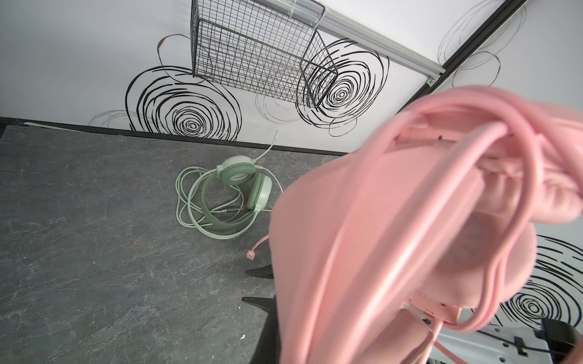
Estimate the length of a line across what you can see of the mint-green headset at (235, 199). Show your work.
Actual size ≈ 18.4 cm
Edge pixels: (222, 163), (247, 229)
Size in pixels = √((247 − 222)² + (229 − 163)²) = 71 px
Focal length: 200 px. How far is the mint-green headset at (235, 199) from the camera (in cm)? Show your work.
Distance = focal length × actual size / size in pixels = 200 × 18.4 / 71 = 51.8 cm
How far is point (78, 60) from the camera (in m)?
0.448
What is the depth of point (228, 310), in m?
0.458
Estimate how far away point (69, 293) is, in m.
0.372
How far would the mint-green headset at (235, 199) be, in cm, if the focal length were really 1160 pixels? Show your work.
Distance = focal length × actual size / size in pixels = 1160 × 18.4 / 71 = 300.6 cm
